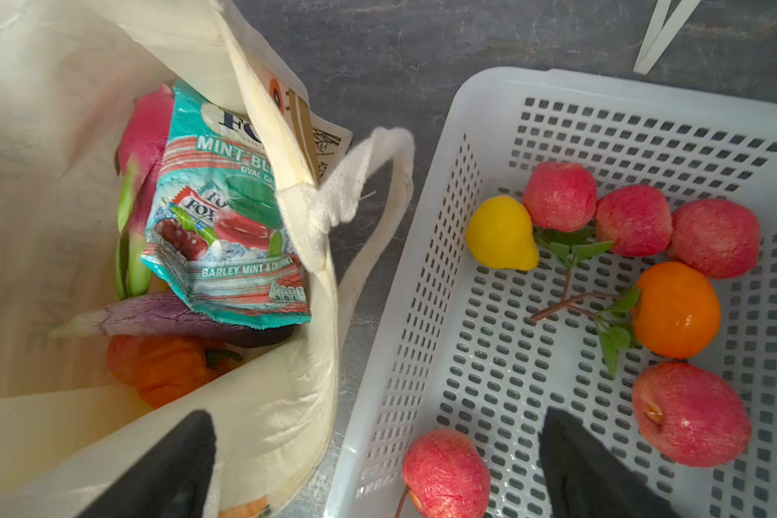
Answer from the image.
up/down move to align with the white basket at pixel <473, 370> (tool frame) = down: 16.4 cm
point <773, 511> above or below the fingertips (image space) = below
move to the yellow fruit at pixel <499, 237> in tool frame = right: 10.1 cm, down: 6.1 cm, forward: 19.7 cm
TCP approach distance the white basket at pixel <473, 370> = 16.6 cm
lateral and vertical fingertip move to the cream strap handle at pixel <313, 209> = left: 2.3 cm, up: 2.3 cm
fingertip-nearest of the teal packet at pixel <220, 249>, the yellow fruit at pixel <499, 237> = the teal packet
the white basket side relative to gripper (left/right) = right
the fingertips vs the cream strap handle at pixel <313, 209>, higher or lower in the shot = lower
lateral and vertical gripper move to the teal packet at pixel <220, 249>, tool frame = left: 9.4 cm, down: 3.4 cm
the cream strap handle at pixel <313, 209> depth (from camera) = 14.9 cm
